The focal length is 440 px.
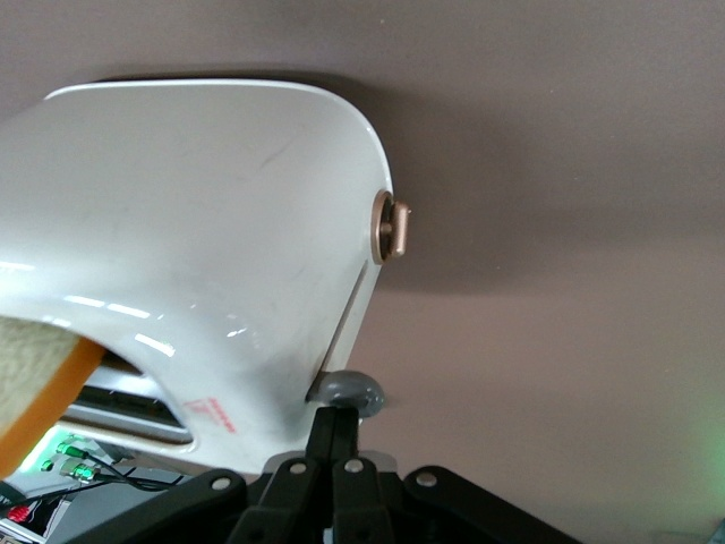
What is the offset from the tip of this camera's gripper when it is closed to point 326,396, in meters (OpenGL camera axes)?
(-0.005, 0.010, 0.000)

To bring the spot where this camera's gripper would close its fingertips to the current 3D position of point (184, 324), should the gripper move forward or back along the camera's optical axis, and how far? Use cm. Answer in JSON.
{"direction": "back", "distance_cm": 2.4}

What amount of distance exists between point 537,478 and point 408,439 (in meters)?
0.14

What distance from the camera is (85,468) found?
2.315 ft

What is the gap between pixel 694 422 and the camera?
338mm

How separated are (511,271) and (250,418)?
0.20 metres

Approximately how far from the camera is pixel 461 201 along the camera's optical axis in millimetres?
258

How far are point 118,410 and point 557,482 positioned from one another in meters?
0.43

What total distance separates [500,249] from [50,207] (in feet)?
0.76

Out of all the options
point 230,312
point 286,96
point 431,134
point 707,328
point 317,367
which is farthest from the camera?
point 707,328

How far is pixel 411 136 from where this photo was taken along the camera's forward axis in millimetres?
238

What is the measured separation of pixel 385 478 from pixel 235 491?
3.6 cm

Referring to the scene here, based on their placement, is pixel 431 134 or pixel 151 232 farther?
pixel 431 134

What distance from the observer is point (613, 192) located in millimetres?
231

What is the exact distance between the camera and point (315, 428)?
5.32 inches

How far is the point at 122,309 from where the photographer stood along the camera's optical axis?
0.13 m

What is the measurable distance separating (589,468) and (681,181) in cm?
31.9

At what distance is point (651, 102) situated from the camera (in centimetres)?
19.8

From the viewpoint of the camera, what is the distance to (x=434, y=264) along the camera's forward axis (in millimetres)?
297

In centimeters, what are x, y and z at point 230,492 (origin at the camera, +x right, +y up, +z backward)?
(-3.2, -5.2, -10.2)

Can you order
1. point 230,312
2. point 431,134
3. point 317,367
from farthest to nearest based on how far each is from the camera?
point 431,134, point 317,367, point 230,312

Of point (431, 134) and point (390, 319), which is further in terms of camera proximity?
point (390, 319)

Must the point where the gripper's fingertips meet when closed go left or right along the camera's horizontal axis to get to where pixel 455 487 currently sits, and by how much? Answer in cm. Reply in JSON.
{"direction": "right", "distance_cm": 3.0}

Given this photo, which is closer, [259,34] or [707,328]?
[259,34]

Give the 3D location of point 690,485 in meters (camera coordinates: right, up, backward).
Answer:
(0.298, -0.196, -0.399)

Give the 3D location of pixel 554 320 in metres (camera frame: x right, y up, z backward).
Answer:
(0.130, -0.033, -0.303)

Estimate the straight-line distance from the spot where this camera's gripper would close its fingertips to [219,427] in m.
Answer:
0.05
